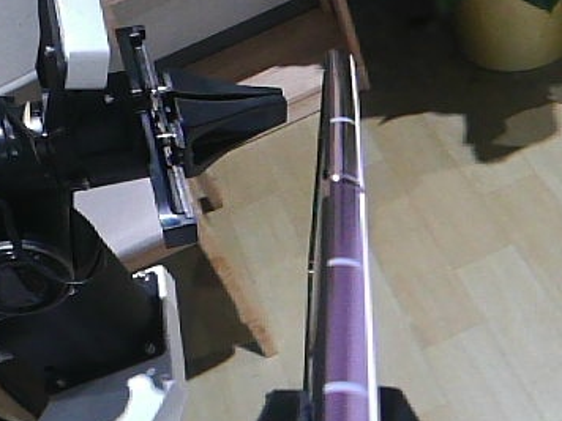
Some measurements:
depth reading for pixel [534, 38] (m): 1.72
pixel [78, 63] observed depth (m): 0.40
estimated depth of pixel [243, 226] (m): 1.75
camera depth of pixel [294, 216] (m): 1.73
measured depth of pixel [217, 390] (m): 1.47
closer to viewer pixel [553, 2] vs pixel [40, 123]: pixel [40, 123]
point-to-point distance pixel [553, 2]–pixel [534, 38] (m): 0.27
